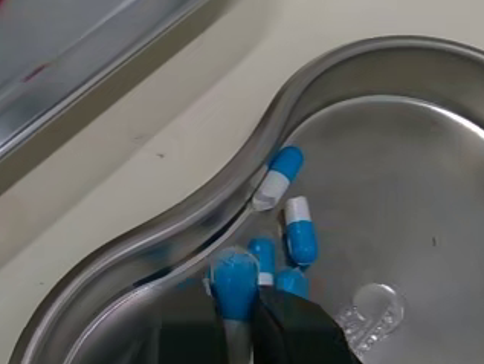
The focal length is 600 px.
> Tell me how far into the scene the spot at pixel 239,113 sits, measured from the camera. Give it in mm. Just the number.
190
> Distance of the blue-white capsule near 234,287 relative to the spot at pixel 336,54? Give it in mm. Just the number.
93
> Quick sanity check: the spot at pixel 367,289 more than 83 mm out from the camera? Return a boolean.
True
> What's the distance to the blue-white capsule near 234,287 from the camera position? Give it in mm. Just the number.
100
